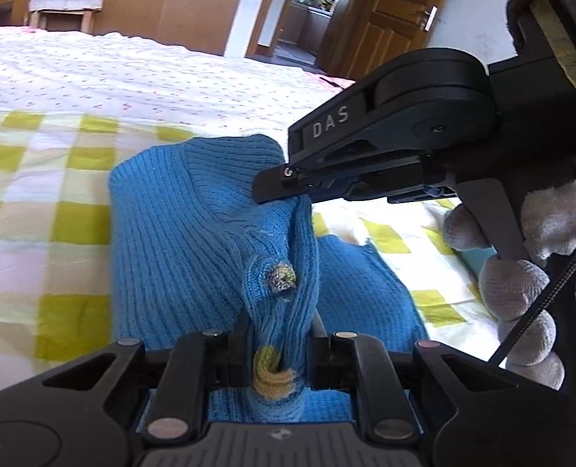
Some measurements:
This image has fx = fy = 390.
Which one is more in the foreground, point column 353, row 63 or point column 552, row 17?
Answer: Point column 552, row 17.
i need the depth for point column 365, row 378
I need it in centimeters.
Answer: 7.9 centimetres.
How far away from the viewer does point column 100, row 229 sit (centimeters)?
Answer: 30.4 centimetres.
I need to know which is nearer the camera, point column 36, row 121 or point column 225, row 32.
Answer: Point column 36, row 121.
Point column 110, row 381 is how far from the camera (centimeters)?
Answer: 7.2 centimetres.
